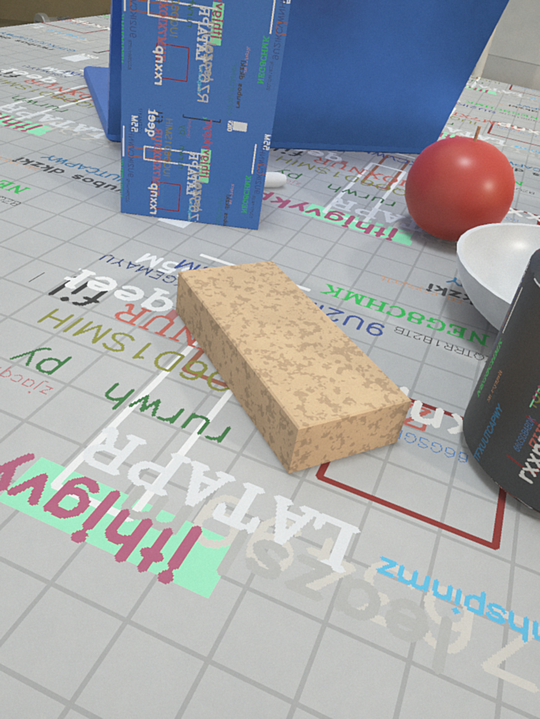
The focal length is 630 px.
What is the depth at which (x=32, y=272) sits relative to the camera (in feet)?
1.184

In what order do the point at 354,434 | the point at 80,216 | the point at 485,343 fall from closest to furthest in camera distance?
the point at 354,434
the point at 485,343
the point at 80,216

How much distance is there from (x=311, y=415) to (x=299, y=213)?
27.0 cm

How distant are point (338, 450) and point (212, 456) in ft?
0.174

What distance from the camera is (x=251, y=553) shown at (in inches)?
8.93

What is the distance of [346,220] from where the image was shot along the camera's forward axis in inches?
19.23

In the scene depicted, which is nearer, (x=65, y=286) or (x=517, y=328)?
(x=517, y=328)

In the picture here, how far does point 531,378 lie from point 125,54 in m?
0.302

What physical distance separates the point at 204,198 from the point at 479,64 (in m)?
2.208

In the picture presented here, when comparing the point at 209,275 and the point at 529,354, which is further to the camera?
the point at 209,275

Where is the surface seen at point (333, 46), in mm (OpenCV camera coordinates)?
(54, -264, 535)

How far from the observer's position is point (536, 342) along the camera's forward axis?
23.7 centimetres

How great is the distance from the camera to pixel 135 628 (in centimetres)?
19.8

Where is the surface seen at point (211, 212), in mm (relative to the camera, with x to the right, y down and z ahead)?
(-41, -103, 441)

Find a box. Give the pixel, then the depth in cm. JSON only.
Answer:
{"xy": [290, 364], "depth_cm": 27.9}

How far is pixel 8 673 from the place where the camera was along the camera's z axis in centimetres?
18.2

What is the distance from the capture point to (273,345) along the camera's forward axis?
0.951 ft

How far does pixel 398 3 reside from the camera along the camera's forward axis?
0.519m
